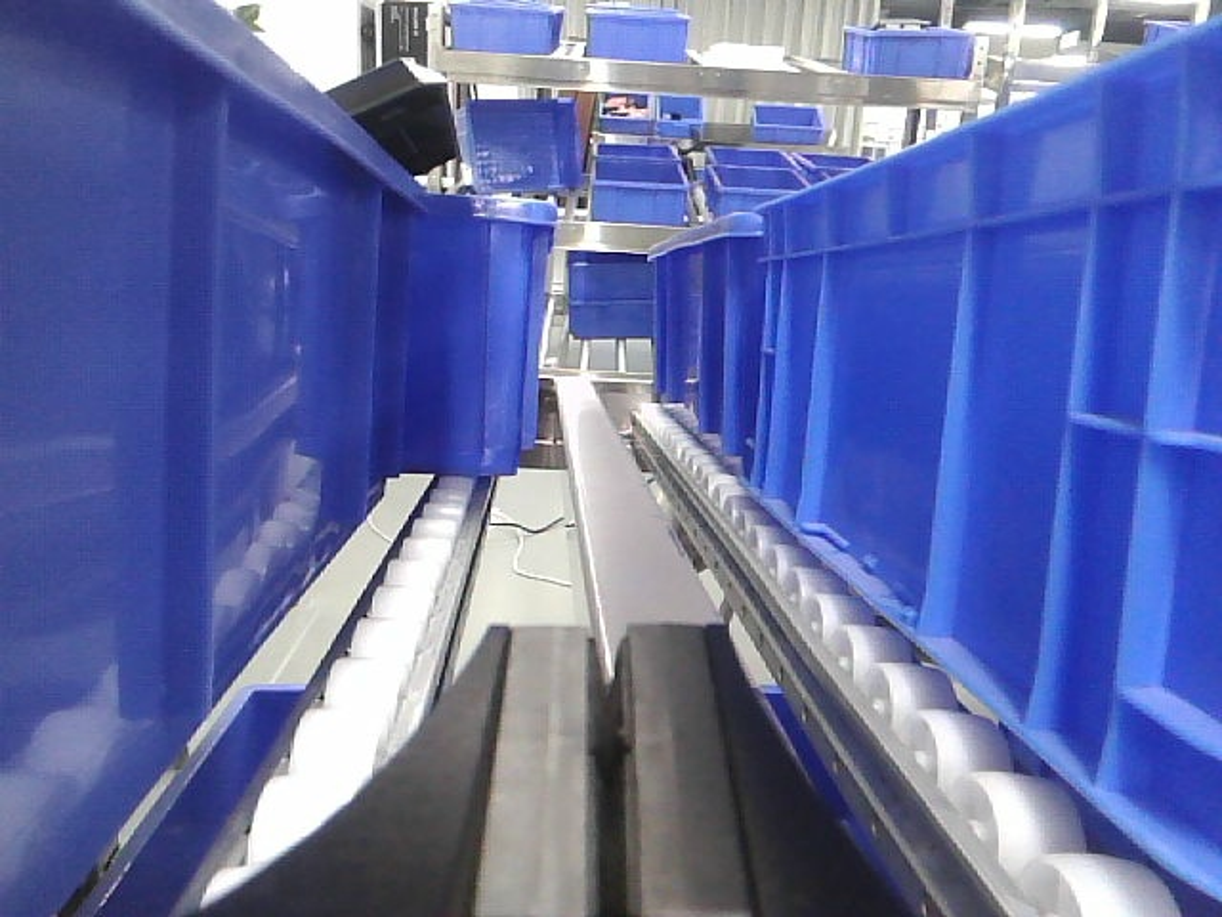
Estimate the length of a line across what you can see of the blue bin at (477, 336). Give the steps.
Real span ≈ 7.5 cm
Endpoints: (414, 330), (540, 342)
Span in the image = √((540 − 414)² + (342 − 330)²) = 127 px
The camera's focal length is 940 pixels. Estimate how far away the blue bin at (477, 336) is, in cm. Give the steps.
Distance = focal length × real span / span in the image = 940 × 7.5 / 127 = 55.5 cm
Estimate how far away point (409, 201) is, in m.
0.477
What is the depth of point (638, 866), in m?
0.068
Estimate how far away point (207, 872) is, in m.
0.246
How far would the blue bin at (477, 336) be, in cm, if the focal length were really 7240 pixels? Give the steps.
Distance = focal length × real span / span in the image = 7240 × 7.5 / 127 = 427.6 cm
